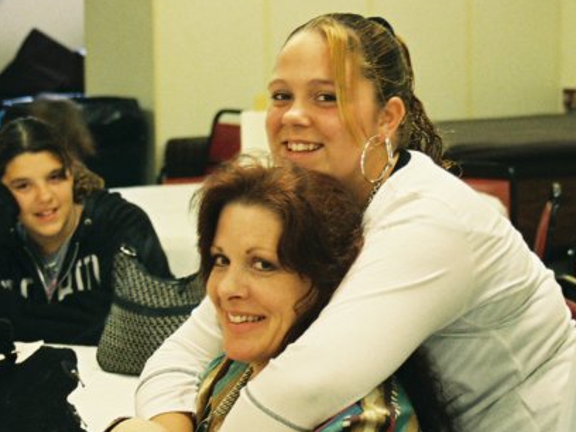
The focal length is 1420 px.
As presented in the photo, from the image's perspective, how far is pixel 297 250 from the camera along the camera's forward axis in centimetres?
212

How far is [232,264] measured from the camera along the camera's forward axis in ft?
7.06

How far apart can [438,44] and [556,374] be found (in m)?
7.17

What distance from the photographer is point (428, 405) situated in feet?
6.85

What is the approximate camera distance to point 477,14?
9.29 metres

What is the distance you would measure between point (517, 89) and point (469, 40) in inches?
21.4

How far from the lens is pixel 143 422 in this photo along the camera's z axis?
229 cm

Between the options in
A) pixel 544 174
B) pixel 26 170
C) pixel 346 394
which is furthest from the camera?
pixel 544 174

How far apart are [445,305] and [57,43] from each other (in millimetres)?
9126

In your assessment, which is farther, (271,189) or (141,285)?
(141,285)

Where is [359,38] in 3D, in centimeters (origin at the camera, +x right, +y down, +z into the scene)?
(12, -29, 231)

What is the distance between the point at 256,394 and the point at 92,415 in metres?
0.84

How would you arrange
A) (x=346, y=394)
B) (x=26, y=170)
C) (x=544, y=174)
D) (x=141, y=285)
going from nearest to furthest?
(x=346, y=394)
(x=141, y=285)
(x=26, y=170)
(x=544, y=174)

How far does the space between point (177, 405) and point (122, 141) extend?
5975mm

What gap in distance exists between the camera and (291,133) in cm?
230

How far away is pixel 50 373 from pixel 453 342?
745mm

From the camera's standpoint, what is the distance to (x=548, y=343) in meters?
2.15

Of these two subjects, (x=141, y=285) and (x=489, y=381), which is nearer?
(x=489, y=381)

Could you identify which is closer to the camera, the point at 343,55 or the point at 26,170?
the point at 343,55

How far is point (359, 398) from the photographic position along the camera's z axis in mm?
1967

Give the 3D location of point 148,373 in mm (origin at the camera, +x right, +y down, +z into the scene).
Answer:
(-238, 270, 2472)

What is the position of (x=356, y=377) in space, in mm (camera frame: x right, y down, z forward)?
(94, 221, 1949)

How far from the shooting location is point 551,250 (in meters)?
6.08
